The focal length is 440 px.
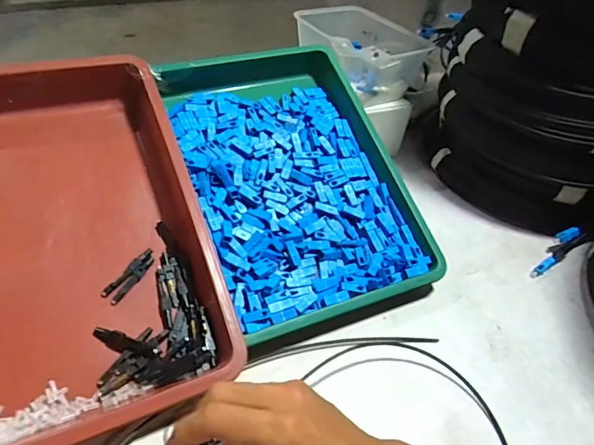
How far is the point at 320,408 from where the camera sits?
0.891 feet

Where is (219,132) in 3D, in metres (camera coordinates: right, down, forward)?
(-0.086, -0.100, 0.481)

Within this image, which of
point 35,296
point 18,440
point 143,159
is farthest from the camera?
point 143,159

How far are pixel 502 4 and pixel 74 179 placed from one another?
479 millimetres

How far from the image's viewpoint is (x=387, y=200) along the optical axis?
493 mm

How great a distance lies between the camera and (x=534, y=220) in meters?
0.559

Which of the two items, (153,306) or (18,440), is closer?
(18,440)

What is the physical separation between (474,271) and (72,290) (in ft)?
1.336

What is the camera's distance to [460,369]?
406 mm

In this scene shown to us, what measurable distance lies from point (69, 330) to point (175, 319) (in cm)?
9.1

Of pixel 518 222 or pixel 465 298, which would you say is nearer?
pixel 465 298

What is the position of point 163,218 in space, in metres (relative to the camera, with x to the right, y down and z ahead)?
(-0.134, -0.004, 0.431)

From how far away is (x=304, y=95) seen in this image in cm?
54.5

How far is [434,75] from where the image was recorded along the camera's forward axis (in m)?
0.719

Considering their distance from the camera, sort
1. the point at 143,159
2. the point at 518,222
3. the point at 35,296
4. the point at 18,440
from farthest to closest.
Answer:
1. the point at 518,222
2. the point at 143,159
3. the point at 35,296
4. the point at 18,440

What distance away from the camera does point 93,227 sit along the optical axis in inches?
16.26

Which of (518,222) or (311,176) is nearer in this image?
(311,176)

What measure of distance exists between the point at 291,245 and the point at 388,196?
0.423ft

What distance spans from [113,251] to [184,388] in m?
0.149

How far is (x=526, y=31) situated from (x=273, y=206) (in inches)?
11.97

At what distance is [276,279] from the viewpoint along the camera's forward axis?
0.428 meters

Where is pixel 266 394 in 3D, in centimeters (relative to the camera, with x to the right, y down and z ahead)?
(-1.9, 10.4, 26.8)

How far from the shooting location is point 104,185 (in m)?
0.434
